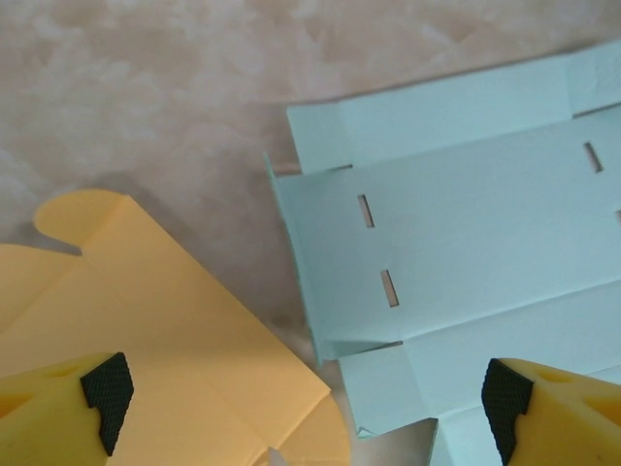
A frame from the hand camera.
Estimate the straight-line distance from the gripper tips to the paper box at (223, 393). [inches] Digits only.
4.2
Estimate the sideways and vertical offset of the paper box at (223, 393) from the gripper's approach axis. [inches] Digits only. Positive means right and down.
(-1.6, 3.0)
